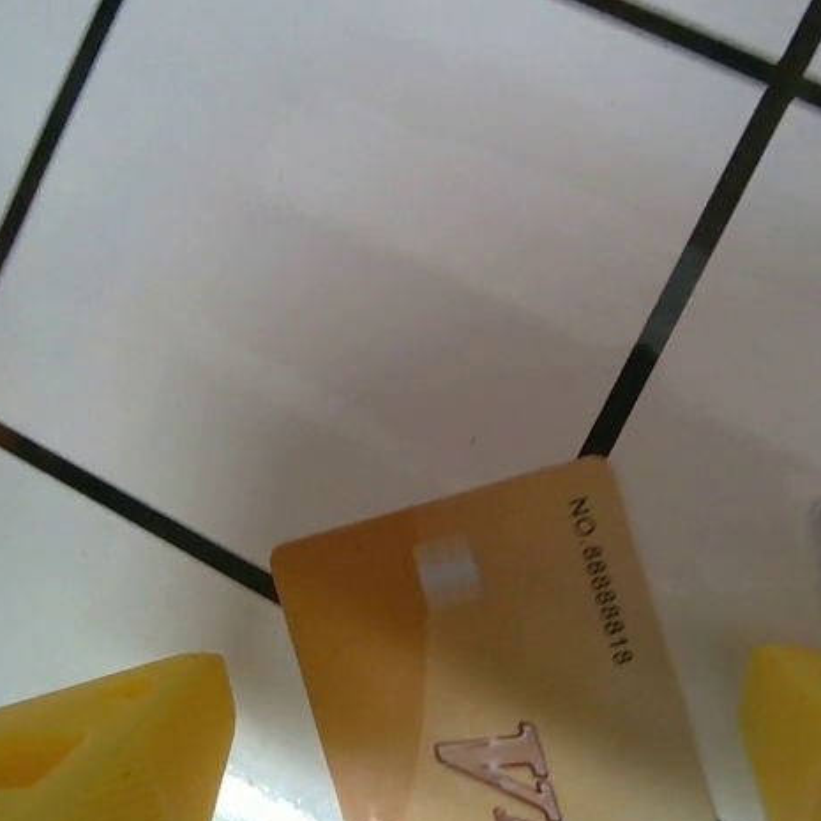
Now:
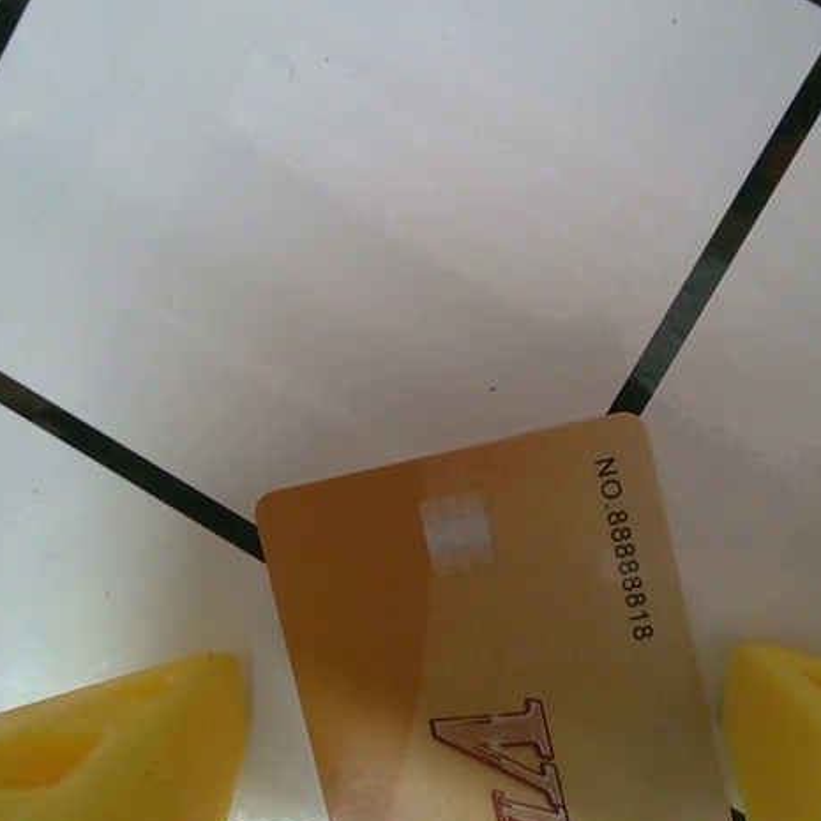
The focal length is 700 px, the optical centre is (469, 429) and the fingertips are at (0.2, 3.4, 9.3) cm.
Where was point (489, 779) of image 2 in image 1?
[491, 798]
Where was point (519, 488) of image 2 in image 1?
[502, 529]
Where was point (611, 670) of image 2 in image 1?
[596, 693]
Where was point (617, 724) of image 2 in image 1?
[604, 744]
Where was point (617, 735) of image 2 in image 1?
[605, 754]
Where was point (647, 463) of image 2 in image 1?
[615, 502]
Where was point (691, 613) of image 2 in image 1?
[666, 637]
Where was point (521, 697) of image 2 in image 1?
[515, 721]
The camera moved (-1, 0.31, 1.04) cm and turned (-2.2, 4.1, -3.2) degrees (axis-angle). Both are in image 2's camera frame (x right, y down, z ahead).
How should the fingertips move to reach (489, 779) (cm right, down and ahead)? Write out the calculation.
Same point in image 1: (491, 798)
Lens distortion: small
With the camera's turn undone = (491, 798) rotated by (2.2, -4.1, 3.2) degrees = (421, 764)
Disparity in x = 421 - 489 = -68 px
Pixels from centre = 421 - 469 = -48 px
Depth = (focal length * move right - pixels from centre * move ahead) / disparity = (700 * (-1) - (-48) * 1.04) / (-68) = (-700 - (-49.92)) / (-68) = -650.08 / (-68) = 9.6 cm
Right of the camera = (x - centre x) * depth / focal length = (489 - 469) * 9.6 / 700 = 0.3 cm
Down from the camera = (y - centre y) * depth / focal length = (779 - 429) * 9.6 / 700 = 4.8 cm
Offset = (right, down, depth) - fingertips = (0.3, 4.8, 9.6) - (0.2, 3.4, 9.3) = (0.1, 1.4, 0.3) cm
Between the fingers? maybe
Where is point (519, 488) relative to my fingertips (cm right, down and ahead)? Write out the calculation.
Same point in image 1: (502, 529)
Lens distortion: small
With the camera's turn undone = (502, 529) rotated by (2.2, -4.1, 3.2) degrees = (447, 502)
Disparity in x = 447 - 519 = -72 px
Pixels from centre = 447 - 469 = -22 px
Depth = (focal length * move right - pixels from centre * move ahead) / disparity = (700 * (-1) - (-22) * 1.04) / (-72) = (-700 - (-22.88)) / (-72) = -677.12 / (-72) = 9.4 cm
Right of the camera = (x - centre x) * depth / focal length = (519 - 469) * 9.4 / 700 = 0.7 cm
Down from the camera = (y - centre y) * depth / focal length = (488 - 429) * 9.4 / 700 = 0.8 cm
Offset = (right, down, depth) - fingertips = (0.7, 0.8, 9.4) - (0.2, 3.4, 9.3) = (0.5, -2.6, 0.1) cm
Between the fingers? no
